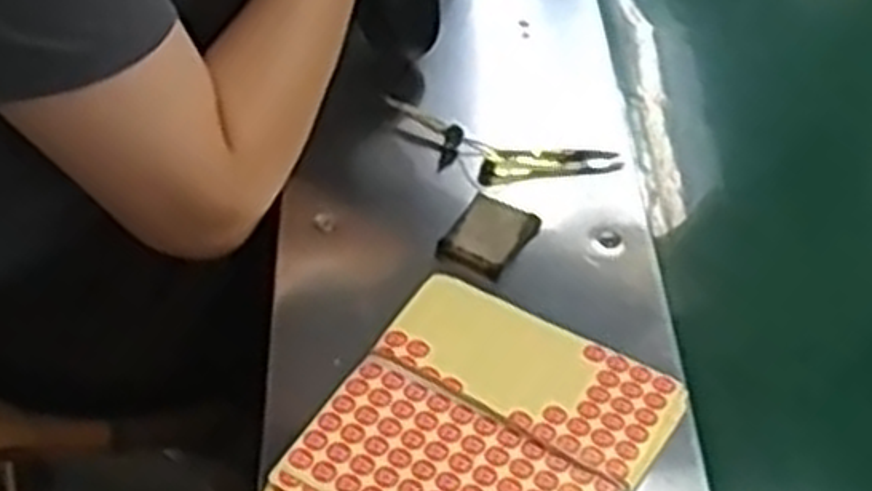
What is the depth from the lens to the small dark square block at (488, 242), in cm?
72.2
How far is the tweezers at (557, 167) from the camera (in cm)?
77.4
